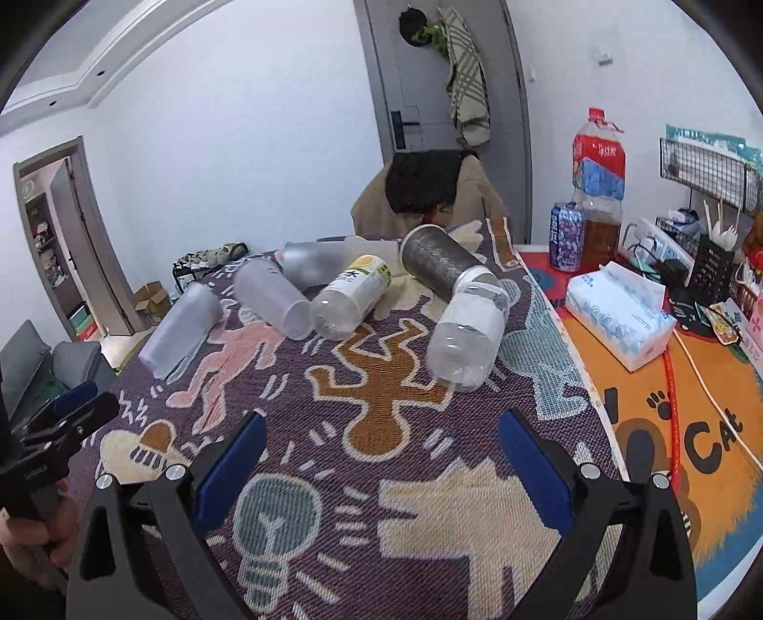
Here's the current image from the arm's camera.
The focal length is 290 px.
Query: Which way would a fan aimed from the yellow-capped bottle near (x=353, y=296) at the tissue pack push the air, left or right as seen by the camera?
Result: right
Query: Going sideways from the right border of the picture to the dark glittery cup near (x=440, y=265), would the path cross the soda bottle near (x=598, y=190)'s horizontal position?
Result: yes
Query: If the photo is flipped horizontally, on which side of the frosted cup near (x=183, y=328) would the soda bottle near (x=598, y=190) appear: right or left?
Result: left
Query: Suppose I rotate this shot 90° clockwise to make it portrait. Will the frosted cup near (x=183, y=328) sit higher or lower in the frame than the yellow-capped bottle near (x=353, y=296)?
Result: higher
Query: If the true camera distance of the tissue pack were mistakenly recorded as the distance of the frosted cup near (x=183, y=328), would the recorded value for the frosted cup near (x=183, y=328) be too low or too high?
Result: too low
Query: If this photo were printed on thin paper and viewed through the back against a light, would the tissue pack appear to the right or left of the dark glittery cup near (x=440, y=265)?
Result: left
